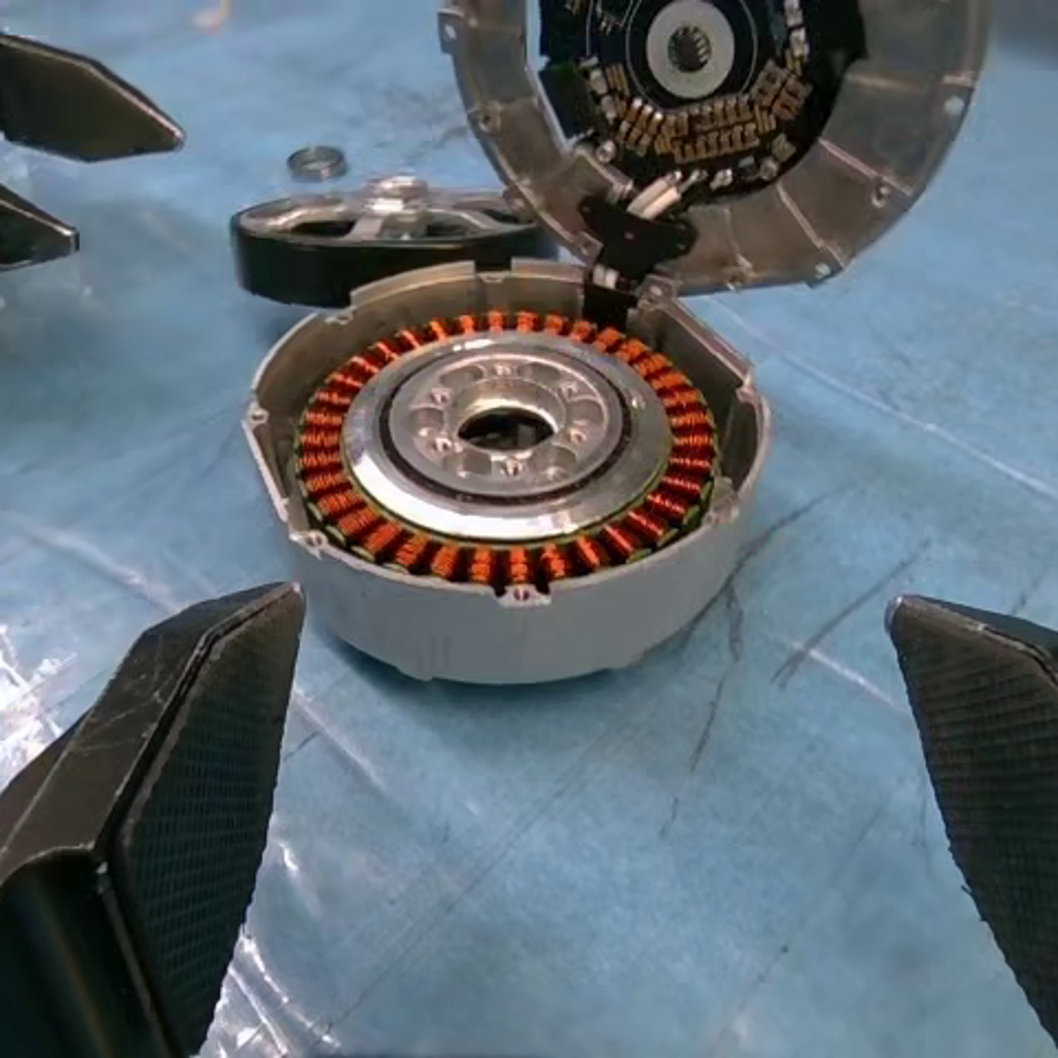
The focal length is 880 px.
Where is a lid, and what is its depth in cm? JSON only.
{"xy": [706, 144], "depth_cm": 15.5}
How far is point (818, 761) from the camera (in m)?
0.145
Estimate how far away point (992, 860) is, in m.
0.080
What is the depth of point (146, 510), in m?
0.193
